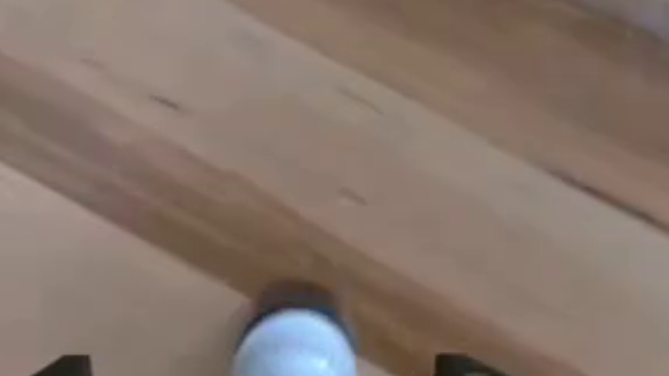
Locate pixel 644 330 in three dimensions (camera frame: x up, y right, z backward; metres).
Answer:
(-0.025, 0.052, -0.140)

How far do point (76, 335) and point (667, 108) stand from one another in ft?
0.362

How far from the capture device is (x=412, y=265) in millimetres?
138

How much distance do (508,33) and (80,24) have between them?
0.242 ft

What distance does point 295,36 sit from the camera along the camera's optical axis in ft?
0.442

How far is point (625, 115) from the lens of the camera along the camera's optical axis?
0.453 ft

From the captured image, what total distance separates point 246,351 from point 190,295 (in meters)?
0.034

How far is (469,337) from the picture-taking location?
13.9cm

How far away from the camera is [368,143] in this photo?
13.7 cm

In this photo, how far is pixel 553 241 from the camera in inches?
5.47

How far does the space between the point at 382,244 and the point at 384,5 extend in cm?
4.1

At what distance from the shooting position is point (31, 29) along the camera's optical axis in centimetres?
13.2

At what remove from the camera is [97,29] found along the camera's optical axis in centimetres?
13.3

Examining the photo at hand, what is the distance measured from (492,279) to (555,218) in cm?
1.5

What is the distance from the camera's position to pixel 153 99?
13.4cm

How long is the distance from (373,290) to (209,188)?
0.035 meters

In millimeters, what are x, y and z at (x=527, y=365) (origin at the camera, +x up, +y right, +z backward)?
(-32, 33, -140)

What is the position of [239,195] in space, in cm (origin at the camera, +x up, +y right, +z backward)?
(-0.1, -1.7, -13.6)
